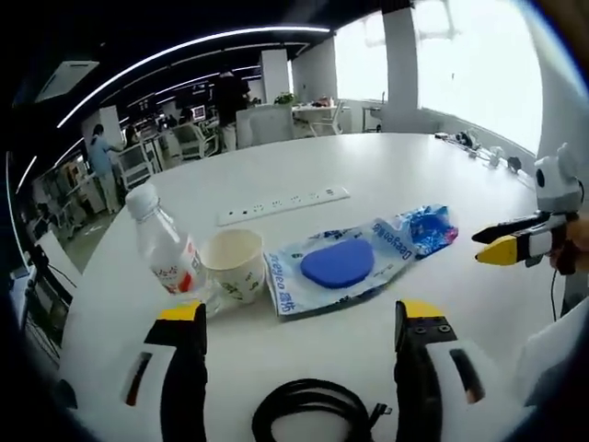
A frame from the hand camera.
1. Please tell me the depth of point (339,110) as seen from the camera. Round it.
99 inches
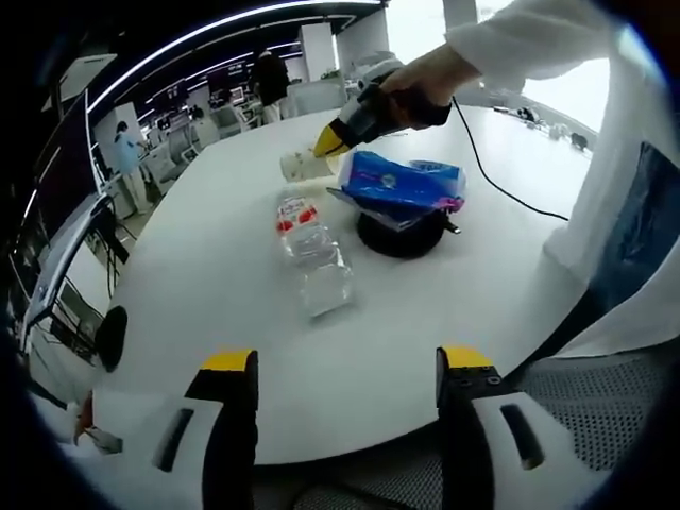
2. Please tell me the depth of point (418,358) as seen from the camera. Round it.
6 inches
